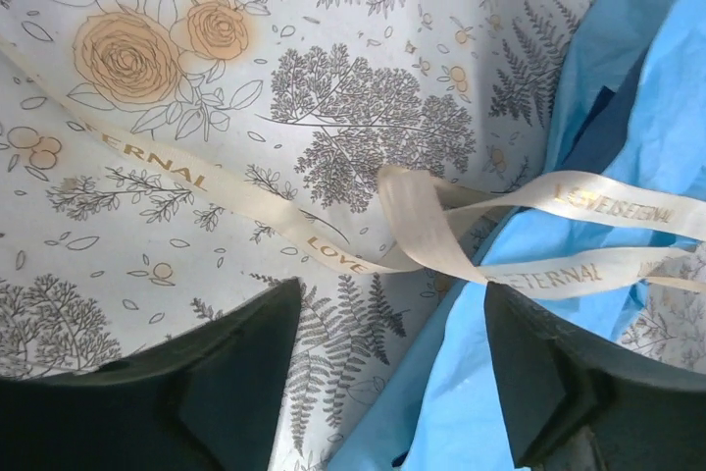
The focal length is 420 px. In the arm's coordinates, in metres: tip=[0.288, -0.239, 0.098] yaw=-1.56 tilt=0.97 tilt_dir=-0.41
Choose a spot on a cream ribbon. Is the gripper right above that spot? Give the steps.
Cream ribbon: pixel (579, 195)
Spot straight below the gripper: (311, 273)
Gap right in the picture ≈ 0.112 m
Gap up in the picture ≈ 0.040 m
Picture right, in the arm's axes = (cos(yaw), sin(yaw)) = (cos(-1.56), sin(-1.56)) = (0.011, -1.000)
Picture up, in the arm's axes = (-sin(yaw), cos(yaw)) = (1.000, 0.011)
Move = gap right · picture right + gap up · picture up = 0.112 · (0.011, -1.000) + 0.040 · (1.000, 0.011) = (0.041, -0.112) m
New position = tip + move = (0.288, -0.239) + (0.041, -0.112) = (0.329, -0.351) m
Length of the move = √(0.041² + (-0.112)²) = 0.119 m
Lined up (within 0.02 m)? 0.119 ≥ 0.02, so no
